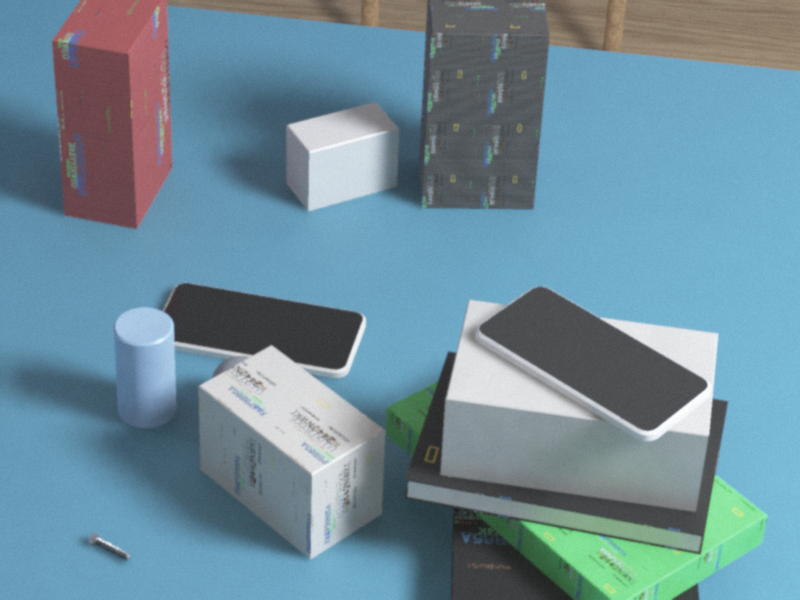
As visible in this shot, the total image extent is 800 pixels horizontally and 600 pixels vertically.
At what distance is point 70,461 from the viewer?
61.97 inches

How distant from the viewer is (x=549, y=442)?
56.54 inches

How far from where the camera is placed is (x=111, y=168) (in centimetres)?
175.1

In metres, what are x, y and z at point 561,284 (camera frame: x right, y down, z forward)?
(0.127, -0.012, 1.750)

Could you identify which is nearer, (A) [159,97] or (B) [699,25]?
(A) [159,97]

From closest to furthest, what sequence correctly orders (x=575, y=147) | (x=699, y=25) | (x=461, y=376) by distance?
(x=461, y=376) → (x=575, y=147) → (x=699, y=25)

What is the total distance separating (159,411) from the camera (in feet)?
5.23

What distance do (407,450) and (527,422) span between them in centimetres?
14.5

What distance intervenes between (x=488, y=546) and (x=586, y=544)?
0.07 meters

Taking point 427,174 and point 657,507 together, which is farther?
point 427,174

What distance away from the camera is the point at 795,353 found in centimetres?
169.5

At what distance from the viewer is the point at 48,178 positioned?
183.3 centimetres

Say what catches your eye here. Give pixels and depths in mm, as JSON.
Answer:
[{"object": "phone", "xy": [593, 363], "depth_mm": 1447}, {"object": "bolt", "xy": [108, 546], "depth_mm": 1503}]

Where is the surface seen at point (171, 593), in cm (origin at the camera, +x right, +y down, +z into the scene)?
(-15.2, 19.5, 148.0)

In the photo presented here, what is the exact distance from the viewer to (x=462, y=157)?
178.8 centimetres

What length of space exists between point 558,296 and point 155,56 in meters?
0.43

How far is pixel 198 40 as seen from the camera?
6.570ft

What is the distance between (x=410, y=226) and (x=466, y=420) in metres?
0.39
